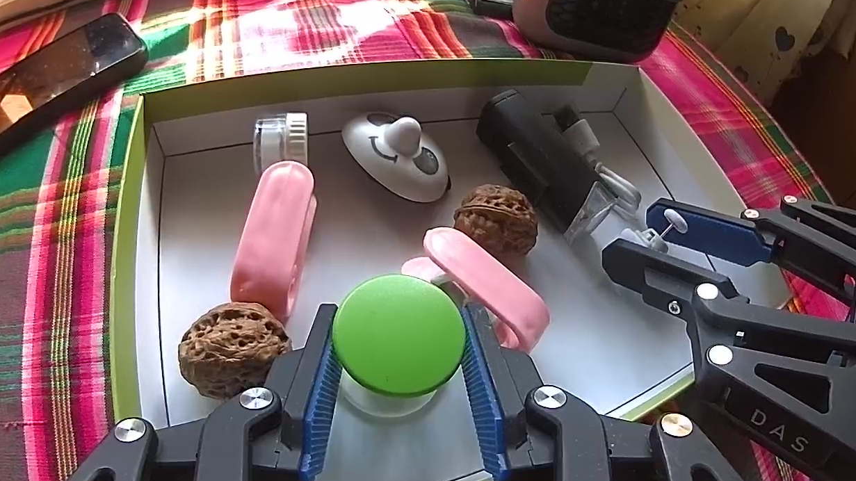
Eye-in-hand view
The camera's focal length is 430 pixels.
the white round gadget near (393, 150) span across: 25 mm
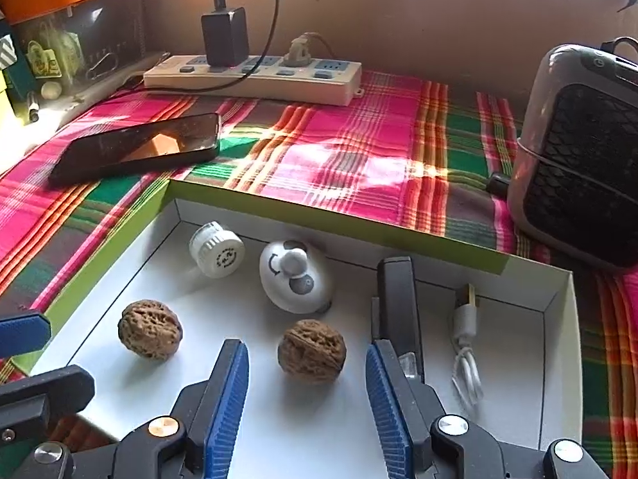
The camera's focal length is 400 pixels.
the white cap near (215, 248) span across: 30 mm
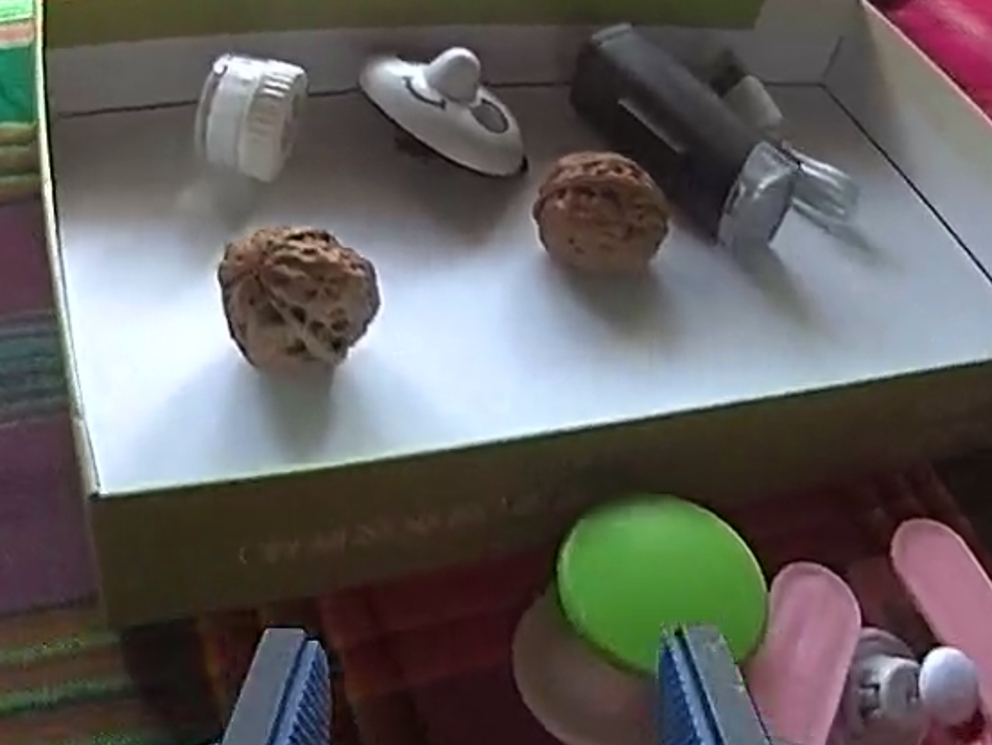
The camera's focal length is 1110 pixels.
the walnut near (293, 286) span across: 28 mm
